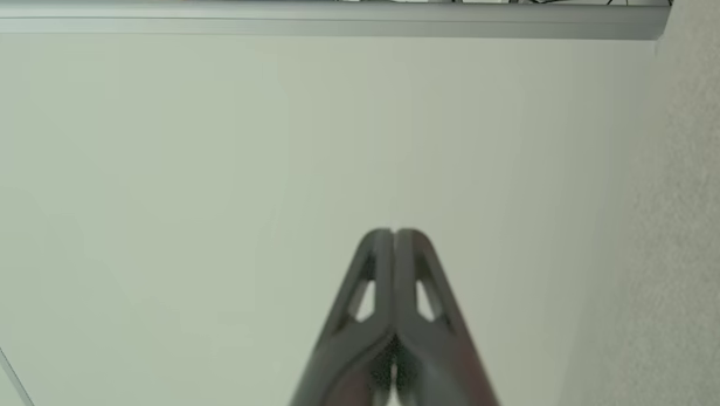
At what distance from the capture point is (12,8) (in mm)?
706

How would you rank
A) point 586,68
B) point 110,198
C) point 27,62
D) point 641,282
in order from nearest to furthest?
point 641,282 < point 586,68 < point 27,62 < point 110,198

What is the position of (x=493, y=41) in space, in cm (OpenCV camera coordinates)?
(15.3, -18.5, 64.9)

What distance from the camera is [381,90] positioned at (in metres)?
0.701

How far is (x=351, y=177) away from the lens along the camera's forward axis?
778 millimetres

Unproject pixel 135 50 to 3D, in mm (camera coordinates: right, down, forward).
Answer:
(-270, -184, 713)

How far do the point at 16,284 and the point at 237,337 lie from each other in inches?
14.55

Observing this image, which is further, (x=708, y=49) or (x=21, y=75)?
(x=21, y=75)

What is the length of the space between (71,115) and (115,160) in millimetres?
78

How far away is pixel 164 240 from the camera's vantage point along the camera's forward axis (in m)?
0.884

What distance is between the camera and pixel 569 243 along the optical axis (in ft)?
2.612

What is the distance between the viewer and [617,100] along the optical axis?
0.666m

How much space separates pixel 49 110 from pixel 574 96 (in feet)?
2.192

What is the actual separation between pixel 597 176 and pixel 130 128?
615mm

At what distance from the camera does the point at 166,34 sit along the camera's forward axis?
0.698 m

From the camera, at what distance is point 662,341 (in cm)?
30.0

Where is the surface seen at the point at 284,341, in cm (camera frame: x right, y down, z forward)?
(-12.7, 23.3, 98.3)

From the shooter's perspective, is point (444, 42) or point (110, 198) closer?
point (444, 42)

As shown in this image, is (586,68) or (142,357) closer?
(586,68)

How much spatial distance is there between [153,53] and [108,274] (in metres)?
0.400

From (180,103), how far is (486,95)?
1.261 ft

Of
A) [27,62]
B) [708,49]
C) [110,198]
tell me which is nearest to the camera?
[708,49]

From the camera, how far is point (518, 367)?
3.157ft
